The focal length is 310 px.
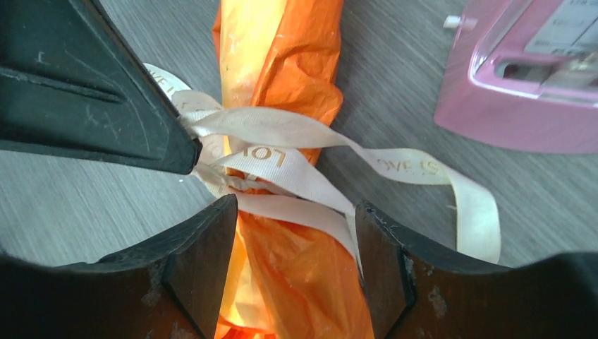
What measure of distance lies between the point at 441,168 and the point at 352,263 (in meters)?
0.087

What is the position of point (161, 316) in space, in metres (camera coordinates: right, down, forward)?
(-0.032, 0.033, 0.069)

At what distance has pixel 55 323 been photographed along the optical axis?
0.044 metres

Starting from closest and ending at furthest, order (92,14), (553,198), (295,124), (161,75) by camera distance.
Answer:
(92,14) → (295,124) → (553,198) → (161,75)

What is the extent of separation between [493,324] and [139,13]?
1.162 feet

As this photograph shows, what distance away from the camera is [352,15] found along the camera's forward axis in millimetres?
228

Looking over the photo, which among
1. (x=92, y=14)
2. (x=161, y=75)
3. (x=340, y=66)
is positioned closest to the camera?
(x=92, y=14)

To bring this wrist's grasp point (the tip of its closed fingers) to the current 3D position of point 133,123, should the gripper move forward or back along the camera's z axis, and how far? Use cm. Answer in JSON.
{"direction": "back", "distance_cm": 3.5}

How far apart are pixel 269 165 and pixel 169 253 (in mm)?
76

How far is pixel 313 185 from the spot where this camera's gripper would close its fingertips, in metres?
0.017

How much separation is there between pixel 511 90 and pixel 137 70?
0.157m

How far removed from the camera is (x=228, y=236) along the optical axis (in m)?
0.132

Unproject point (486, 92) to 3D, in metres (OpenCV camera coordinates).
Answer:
(0.087, -0.037, 0.143)

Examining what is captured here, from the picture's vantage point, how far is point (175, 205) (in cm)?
26.2

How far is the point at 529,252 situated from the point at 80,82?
242 mm

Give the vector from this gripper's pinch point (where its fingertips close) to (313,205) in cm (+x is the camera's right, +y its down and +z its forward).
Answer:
(1.0, 0.3, 2.0)

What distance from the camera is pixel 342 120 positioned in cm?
22.4

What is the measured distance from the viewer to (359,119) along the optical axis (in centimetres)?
22.0

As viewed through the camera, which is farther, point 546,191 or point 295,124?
point 546,191

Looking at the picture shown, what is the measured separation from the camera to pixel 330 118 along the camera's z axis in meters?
0.188

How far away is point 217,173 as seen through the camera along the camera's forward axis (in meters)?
0.152

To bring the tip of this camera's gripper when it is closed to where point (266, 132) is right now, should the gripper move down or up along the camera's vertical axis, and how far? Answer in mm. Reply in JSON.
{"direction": "up", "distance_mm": 35}

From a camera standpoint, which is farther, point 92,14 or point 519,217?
point 519,217

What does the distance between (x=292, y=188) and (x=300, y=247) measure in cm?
3.3

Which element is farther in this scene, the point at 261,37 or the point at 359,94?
the point at 359,94

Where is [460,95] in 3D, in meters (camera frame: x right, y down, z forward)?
(0.082, -0.039, 0.156)

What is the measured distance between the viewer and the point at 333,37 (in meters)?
0.173
